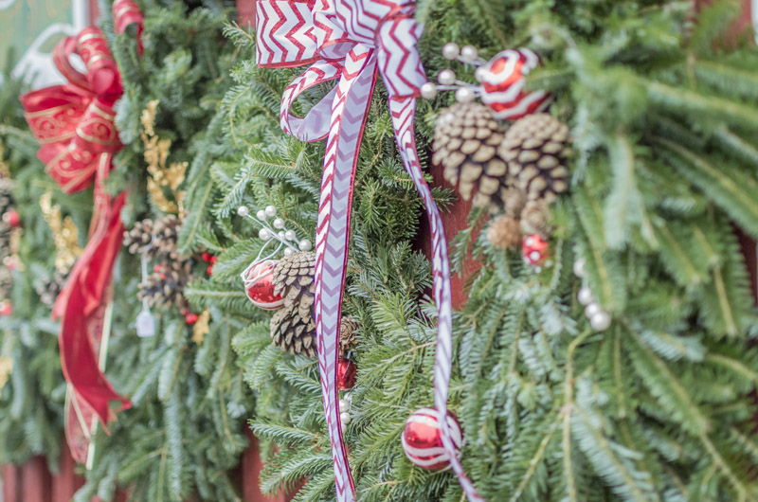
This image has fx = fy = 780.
- What's the distance between the large pine cone located at (x=472, y=153) and the red striped bauble located at (x=511, y=84) in cm?
= 5.1
- Does a 2 cm opening suffice to grasp the red striped bauble located at (x=511, y=84) across its width? True or false?
= False
- Would you mind estimating how wide the large pine cone located at (x=472, y=153) is in cm?
= 4.6
